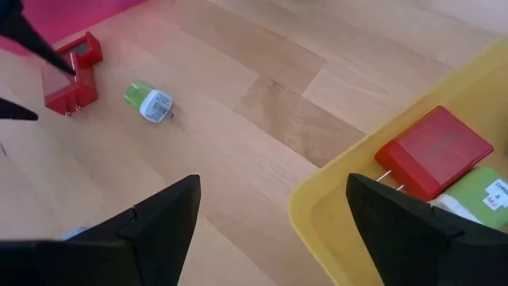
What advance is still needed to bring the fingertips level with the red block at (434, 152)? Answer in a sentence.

The along-axis distance from the fingertips to the red block at (434, 152) works out to 6.7 cm.

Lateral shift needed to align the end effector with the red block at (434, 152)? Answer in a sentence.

With respect to the gripper tips, the lateral displacement of the red block at (434, 152) is 11.3 cm right.

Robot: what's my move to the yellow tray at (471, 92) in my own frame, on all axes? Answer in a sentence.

The fingertips will meet the yellow tray at (471, 92) after a gripper-frame move of 17.0 cm right, 2.1 cm up and 11.8 cm forward.

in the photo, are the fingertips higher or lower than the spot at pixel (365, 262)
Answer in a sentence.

The fingertips are higher in the photo.

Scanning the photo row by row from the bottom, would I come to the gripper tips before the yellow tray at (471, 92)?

Yes.

